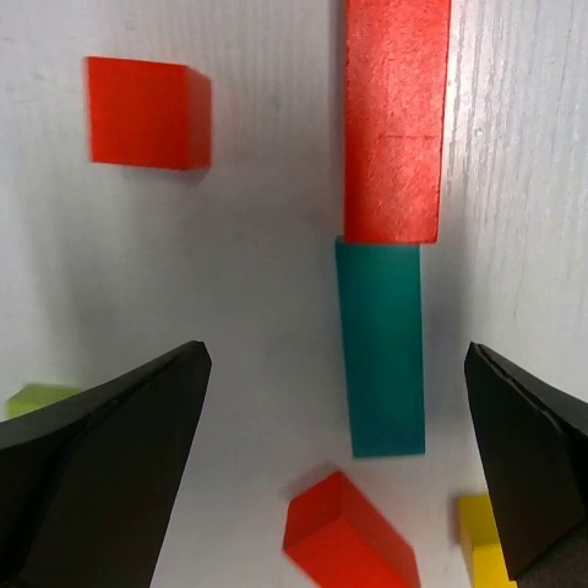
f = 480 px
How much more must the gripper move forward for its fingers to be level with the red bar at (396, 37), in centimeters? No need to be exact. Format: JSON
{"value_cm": 4}

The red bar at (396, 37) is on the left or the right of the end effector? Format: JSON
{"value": "right"}

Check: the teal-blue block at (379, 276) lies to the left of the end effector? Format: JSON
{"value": false}

